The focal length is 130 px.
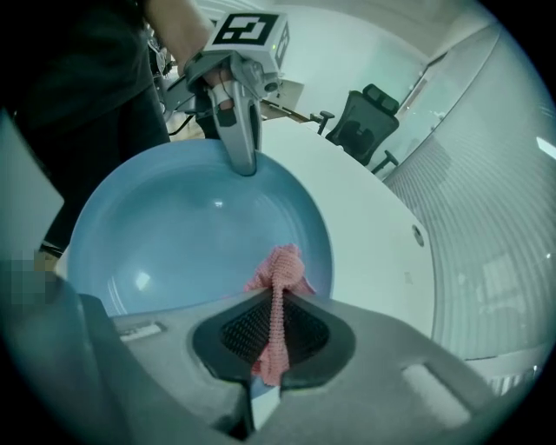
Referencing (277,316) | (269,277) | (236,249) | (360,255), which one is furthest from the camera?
(360,255)

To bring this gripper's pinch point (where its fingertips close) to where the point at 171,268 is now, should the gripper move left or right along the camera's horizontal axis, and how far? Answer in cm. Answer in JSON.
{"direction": "left", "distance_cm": 10.0}

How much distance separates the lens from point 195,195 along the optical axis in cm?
14.1

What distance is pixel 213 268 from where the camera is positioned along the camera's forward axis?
0.118 metres

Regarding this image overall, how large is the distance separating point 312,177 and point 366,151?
4.280ft

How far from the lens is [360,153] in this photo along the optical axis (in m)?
1.085

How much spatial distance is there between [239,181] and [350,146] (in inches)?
54.45

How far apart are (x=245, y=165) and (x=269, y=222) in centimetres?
7.3

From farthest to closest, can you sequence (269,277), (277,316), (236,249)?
(236,249), (269,277), (277,316)

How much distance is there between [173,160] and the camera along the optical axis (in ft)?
0.414

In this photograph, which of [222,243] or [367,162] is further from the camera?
[367,162]

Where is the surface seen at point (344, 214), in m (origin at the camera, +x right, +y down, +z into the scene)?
(0.107, -0.011, 0.199)

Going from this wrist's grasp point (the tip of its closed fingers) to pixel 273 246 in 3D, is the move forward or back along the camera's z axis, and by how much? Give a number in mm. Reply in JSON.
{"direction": "forward", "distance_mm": 30}

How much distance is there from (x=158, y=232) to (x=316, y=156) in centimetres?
30.6

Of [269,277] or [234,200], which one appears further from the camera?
[234,200]

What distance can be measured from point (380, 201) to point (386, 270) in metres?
0.169

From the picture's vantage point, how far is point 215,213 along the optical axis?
5.59 inches

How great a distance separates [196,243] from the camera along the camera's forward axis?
123mm

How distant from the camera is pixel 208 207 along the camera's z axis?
14.3 centimetres

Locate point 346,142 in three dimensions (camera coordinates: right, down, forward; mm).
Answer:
(661, -776, 1084)

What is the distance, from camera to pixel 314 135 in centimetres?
32.3

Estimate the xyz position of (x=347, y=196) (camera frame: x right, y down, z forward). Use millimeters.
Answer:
(127, -45, 224)

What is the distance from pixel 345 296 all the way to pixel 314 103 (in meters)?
3.301

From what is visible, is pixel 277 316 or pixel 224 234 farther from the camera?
pixel 224 234

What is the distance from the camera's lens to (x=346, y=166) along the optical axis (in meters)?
0.284

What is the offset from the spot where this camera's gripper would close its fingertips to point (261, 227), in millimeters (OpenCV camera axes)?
(-12, -46, 38)

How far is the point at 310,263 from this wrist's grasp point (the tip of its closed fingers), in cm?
4.4
